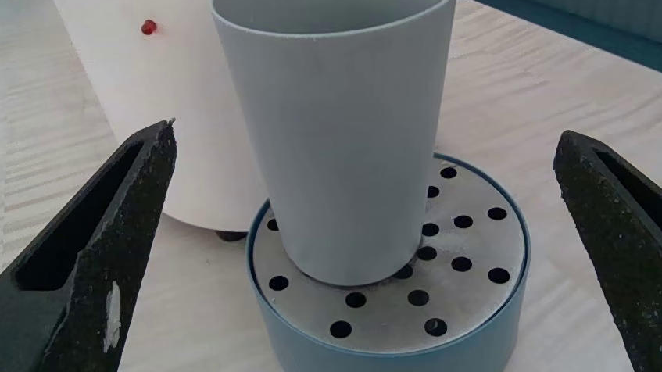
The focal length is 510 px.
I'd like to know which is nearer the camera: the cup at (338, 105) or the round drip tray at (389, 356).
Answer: cup
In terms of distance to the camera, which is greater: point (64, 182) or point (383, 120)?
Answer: point (64, 182)
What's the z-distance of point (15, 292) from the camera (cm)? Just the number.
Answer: 7.7
